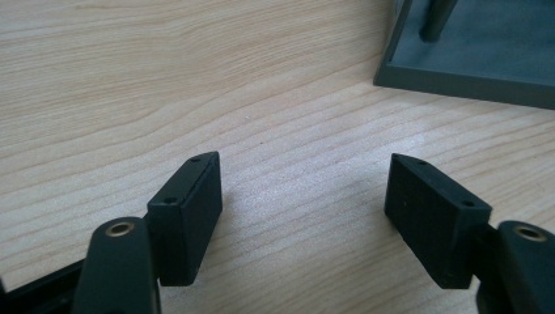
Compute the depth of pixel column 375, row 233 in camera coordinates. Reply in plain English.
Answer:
103 mm.
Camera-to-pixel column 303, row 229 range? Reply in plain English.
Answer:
Approximately 103 mm.
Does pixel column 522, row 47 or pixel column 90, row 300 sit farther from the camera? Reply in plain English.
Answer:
Pixel column 522, row 47 is further.
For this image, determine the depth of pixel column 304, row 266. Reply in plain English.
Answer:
I'd say 97 mm.
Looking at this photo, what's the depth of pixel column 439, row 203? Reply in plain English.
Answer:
It's roughly 64 mm from the lens.
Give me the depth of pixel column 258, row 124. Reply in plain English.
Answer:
Around 126 mm.
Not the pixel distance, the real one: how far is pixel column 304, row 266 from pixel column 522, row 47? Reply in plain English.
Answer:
Straight line: 133 mm.
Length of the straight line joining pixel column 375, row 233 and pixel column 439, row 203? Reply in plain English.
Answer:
~43 mm
